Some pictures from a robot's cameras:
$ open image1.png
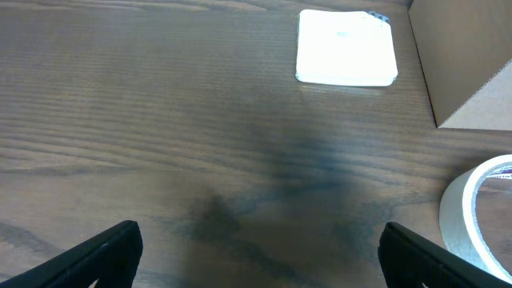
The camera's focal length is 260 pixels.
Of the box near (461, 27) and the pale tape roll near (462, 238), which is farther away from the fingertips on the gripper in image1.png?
The box
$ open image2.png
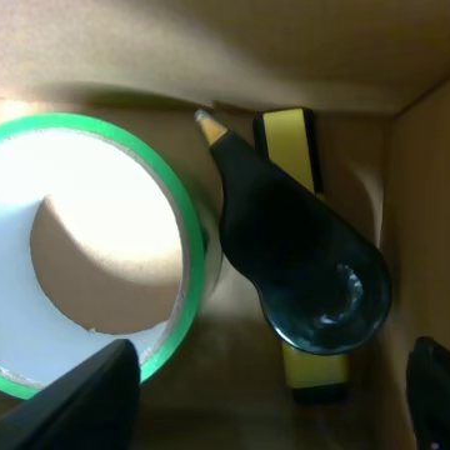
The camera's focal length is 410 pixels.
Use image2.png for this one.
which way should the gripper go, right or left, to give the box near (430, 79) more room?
Left
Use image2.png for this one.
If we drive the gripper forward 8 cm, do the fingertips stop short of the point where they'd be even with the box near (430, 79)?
No
